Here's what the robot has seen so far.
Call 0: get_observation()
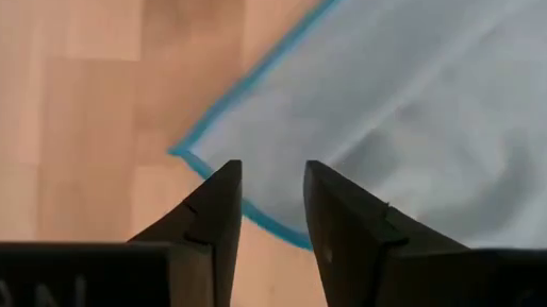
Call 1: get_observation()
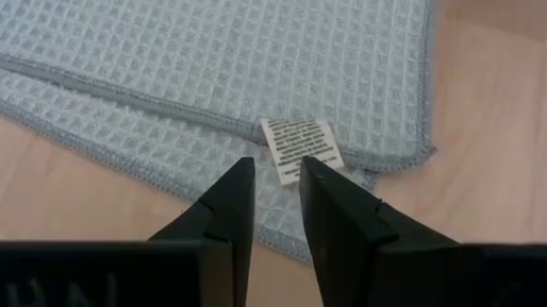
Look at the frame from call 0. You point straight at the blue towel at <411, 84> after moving 2 inches to the right and 1 inch up.
